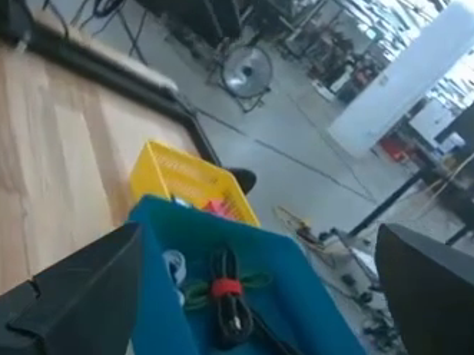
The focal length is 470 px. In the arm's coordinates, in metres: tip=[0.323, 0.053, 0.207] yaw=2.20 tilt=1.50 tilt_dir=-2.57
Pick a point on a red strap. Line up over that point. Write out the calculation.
Red strap: pixel (224, 287)
Going straight down, the gripper lands: below the picture
Error right in the picture ≈ 0.161 m
Error up in the picture ≈ 0.274 m
Picture right, in the arm's axes = (cos(yaw), sin(yaw)) = (cos(2.20), sin(2.20)) = (-0.589, 0.808)
Picture up, in the arm's axes = (-sin(yaw), cos(yaw)) = (-0.808, -0.589)
Move = error right · picture right + error up · picture up = 0.161 · (-0.589, 0.808) + 0.274 · (-0.808, -0.589) = (-0.316, -0.031) m
Goal = tip + move = (0.323, 0.053) + (-0.316, -0.031) = (0.007, 0.022) m
Length of the move = √((-0.316)² + (-0.031)²) = 0.318 m
Lined up to begin with (within 0.02 m)? 0.318 ≥ 0.02, so no
